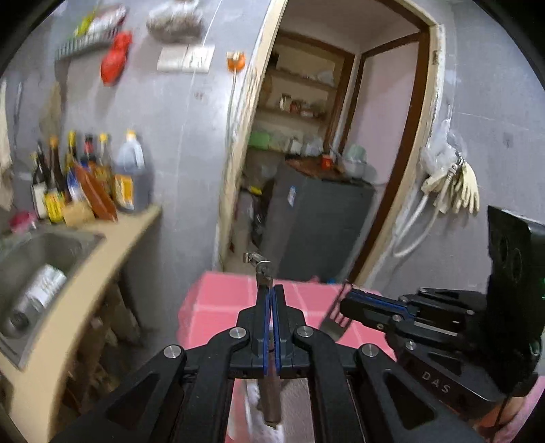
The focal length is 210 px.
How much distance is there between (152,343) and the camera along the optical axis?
898mm

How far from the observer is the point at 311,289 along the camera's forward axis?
45.3 cm

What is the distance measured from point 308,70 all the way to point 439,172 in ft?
5.352

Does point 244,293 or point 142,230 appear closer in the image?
point 244,293

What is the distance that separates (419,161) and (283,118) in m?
1.421

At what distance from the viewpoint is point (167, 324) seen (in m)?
0.943

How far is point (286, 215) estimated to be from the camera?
4.063ft

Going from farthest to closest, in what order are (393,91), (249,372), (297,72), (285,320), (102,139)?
(297,72), (393,91), (102,139), (285,320), (249,372)

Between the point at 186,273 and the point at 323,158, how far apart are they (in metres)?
0.988

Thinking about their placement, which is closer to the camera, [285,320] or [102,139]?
[285,320]

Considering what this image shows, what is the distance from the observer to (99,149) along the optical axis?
481 millimetres

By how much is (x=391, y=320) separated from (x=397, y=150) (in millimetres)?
1225

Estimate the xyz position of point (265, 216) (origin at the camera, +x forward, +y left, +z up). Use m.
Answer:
(1.744, 0.034, 0.171)

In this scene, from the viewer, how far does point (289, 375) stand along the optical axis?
0.063 metres

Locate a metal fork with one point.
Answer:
(335, 321)

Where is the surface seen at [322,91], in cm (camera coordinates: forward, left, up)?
(163.0, -51.6, 140.9)

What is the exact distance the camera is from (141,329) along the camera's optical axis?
0.942m

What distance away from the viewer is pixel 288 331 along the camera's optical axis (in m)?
0.079
